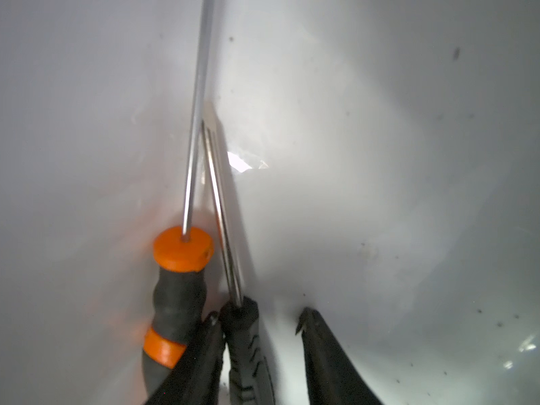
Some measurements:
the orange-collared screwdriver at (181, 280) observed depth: 9 centimeters
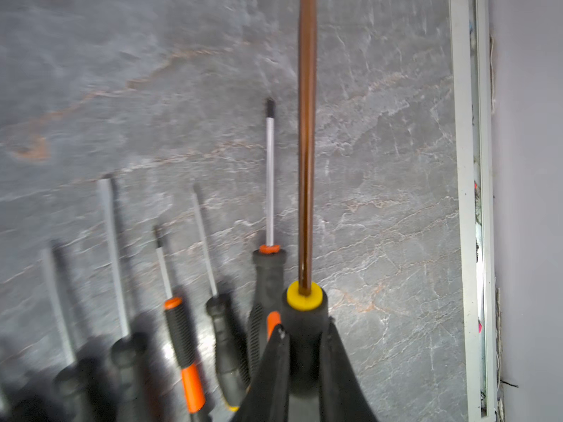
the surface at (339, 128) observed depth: 18 centimeters
